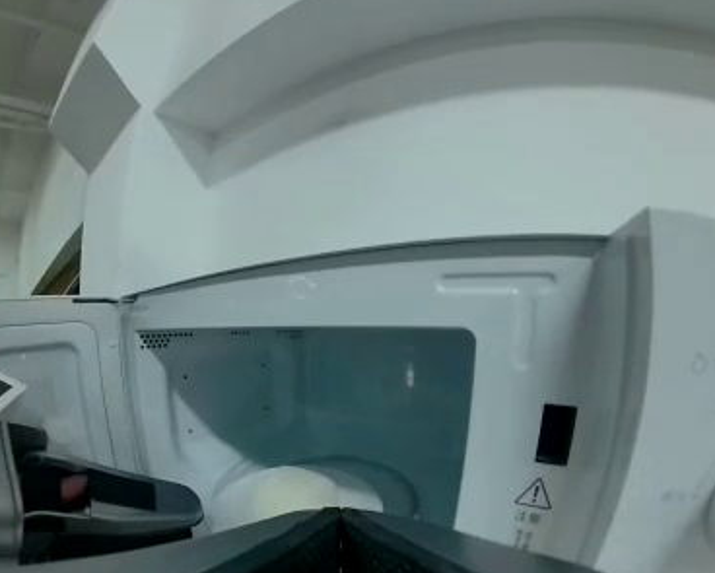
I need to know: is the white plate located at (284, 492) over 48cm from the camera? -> no
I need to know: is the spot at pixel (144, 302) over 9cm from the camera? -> yes
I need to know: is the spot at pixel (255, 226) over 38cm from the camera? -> yes
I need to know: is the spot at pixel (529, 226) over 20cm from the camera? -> yes
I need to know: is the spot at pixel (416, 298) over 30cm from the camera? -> no
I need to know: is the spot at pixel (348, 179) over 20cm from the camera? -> yes
